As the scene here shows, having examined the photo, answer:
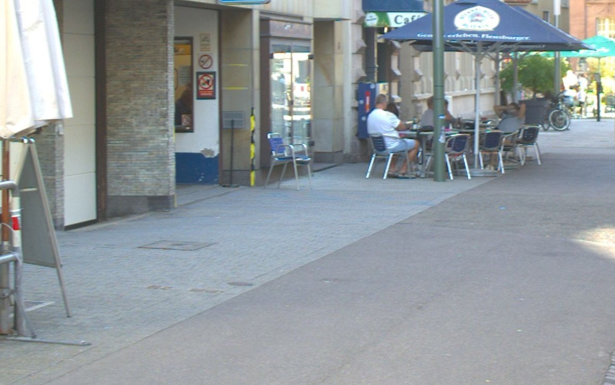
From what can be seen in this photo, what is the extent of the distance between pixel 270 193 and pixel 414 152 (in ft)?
14.4

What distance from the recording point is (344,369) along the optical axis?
383 inches

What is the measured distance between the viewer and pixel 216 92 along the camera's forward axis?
84.1 ft

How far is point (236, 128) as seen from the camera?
25.6 meters

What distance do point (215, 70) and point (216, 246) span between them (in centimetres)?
929

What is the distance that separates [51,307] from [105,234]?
5.37m

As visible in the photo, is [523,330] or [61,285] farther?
[61,285]

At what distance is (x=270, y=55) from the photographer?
83.6ft

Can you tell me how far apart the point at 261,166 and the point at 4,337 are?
49.2 ft

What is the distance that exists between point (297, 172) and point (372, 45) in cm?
583

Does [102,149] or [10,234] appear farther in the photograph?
[102,149]

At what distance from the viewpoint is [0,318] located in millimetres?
11535

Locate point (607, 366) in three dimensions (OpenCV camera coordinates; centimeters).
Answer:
(170, 98, 1007)

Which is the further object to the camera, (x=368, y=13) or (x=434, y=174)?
(x=368, y=13)

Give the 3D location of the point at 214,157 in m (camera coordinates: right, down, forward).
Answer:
(-1.36, -0.51, 25.70)

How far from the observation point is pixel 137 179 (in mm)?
20901

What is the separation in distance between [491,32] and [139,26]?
28.7 feet

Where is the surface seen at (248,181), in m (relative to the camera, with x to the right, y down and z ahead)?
(-0.86, -0.17, 25.56)

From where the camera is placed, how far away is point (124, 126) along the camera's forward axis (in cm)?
2087

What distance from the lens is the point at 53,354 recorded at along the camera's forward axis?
33.4 ft

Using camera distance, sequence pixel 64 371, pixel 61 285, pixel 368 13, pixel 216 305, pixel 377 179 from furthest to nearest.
pixel 368 13 > pixel 377 179 > pixel 61 285 > pixel 216 305 > pixel 64 371

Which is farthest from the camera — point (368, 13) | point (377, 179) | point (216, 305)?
point (368, 13)

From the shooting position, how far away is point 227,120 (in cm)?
2562
